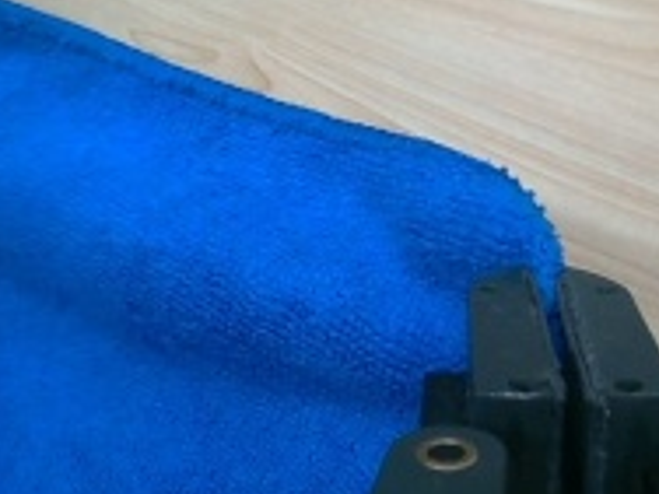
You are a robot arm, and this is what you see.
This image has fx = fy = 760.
What's the camera's distance to point 478,113?
[A] 8.7 inches
[B] 5.5 inches
[A] 8.7 inches
What's the camera's distance to point 401,26?
[A] 21.3 inches
[B] 9.9 inches
[B] 9.9 inches
What's the camera's distance to point 36,278?
[A] 8.2 inches
[B] 4.9 inches
[A] 8.2 inches
What's the camera's distance to point 201,478?
[A] 13.6 inches
[B] 6.7 inches
[C] 9.5 inches
[B] 6.7 inches
